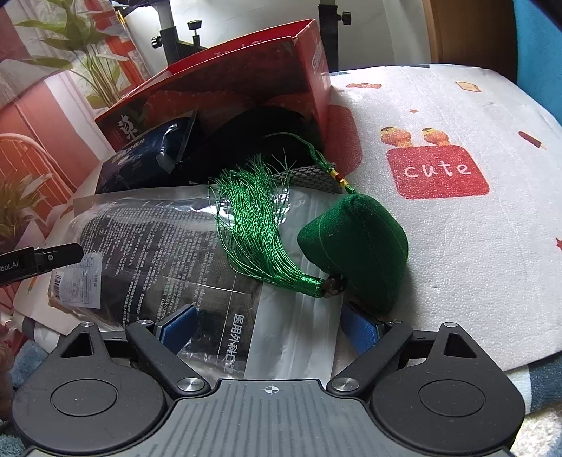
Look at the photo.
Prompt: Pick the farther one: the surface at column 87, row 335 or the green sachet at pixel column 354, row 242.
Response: green sachet at pixel column 354, row 242

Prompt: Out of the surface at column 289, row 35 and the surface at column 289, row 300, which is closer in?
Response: surface at column 289, row 300

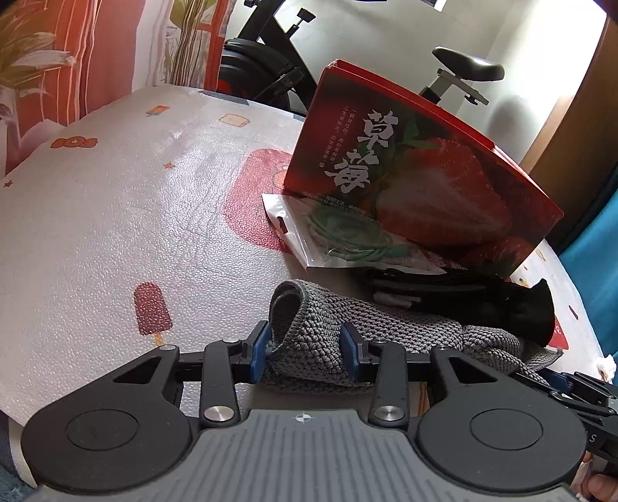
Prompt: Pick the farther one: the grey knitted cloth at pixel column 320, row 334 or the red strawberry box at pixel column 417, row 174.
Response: red strawberry box

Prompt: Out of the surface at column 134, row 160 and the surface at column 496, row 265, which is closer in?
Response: surface at column 134, row 160

